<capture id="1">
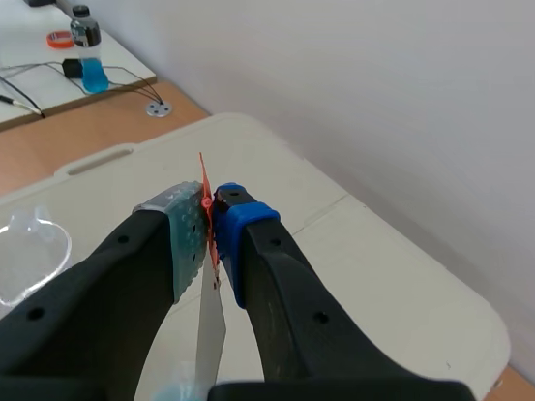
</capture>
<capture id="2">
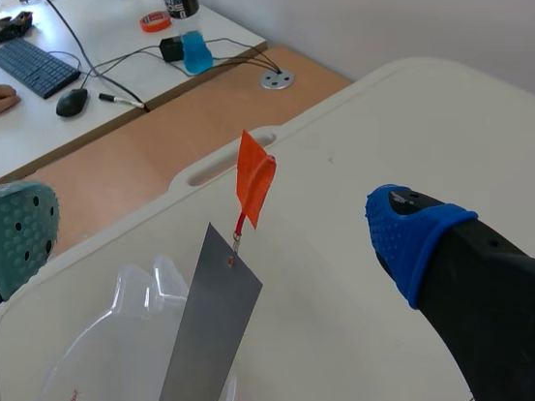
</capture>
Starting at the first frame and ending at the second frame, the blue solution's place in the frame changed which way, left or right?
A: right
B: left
A
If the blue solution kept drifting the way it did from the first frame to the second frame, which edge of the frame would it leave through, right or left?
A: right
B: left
A
